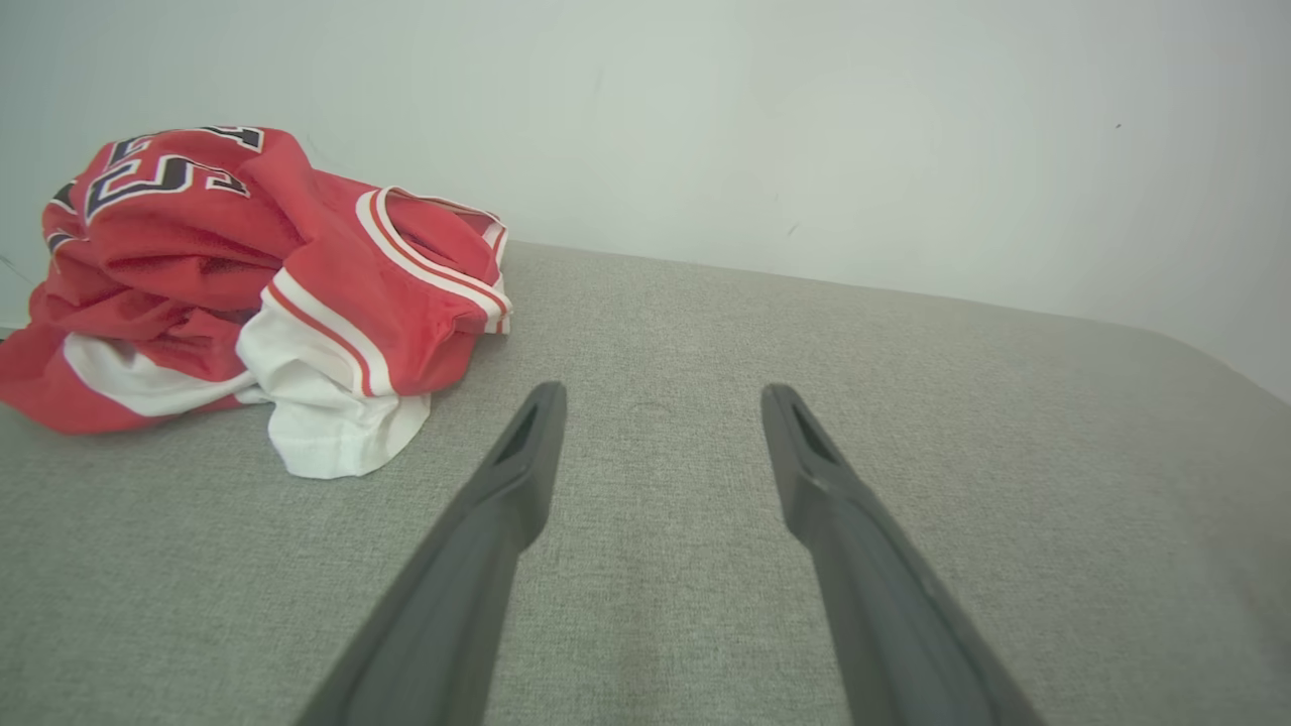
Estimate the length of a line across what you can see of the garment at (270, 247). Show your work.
Physical span ≈ 13.8 cm
Edges: (242, 404), (291, 136)
Apparent span = √((291 − 242)² + (404 − 136)²) = 272 px
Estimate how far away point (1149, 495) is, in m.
0.274
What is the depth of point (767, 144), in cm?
58.3
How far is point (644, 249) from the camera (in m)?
0.647
